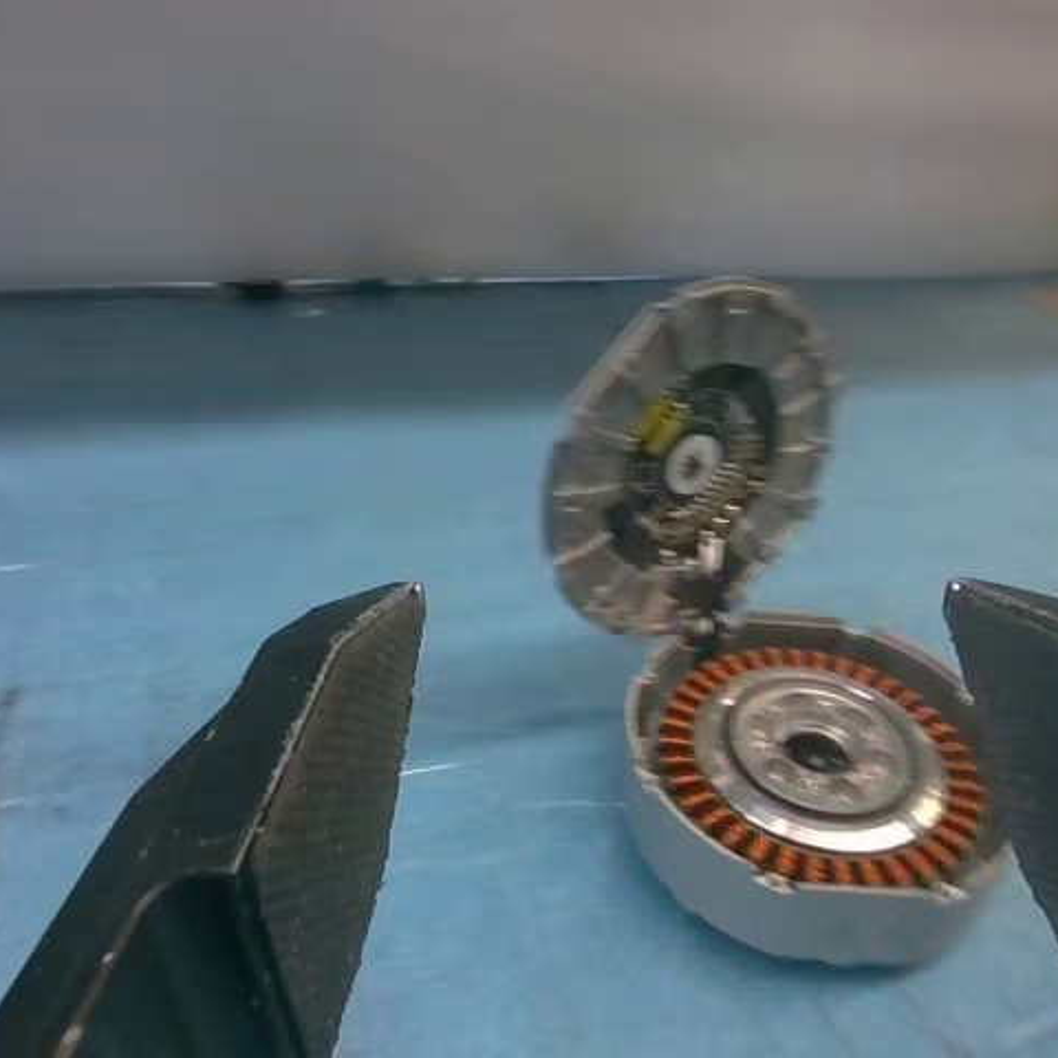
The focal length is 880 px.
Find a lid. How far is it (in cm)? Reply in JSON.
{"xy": [688, 457], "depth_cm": 22.2}
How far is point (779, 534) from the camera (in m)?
0.245
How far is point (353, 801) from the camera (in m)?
0.082
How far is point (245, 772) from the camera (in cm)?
6.7
